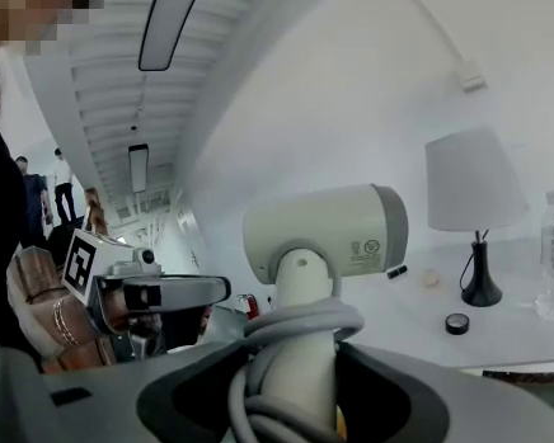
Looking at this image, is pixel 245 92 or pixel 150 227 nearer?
pixel 245 92

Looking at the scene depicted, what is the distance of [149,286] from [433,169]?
0.490 metres

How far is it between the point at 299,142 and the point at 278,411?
3.834 ft

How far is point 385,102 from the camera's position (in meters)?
0.671

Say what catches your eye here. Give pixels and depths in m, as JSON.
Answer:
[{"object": "hair dryer", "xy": [328, 234], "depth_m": 0.129}]

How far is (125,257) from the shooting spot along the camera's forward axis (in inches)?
8.07

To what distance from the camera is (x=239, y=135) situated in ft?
5.021

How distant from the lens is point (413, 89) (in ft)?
1.873

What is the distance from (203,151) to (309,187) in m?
1.586

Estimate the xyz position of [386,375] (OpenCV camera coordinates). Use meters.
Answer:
(0.041, 0.057, 0.052)

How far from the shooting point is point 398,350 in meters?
0.284

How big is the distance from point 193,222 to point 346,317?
3.436m

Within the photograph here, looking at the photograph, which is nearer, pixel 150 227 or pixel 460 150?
pixel 460 150

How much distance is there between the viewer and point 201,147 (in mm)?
2184

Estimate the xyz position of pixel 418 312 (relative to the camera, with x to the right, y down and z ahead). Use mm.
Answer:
(345, 216, 360)

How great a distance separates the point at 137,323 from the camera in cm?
17.8

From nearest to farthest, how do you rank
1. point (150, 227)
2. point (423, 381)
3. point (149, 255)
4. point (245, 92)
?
point (423, 381) < point (149, 255) < point (245, 92) < point (150, 227)

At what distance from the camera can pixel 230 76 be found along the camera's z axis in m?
1.436
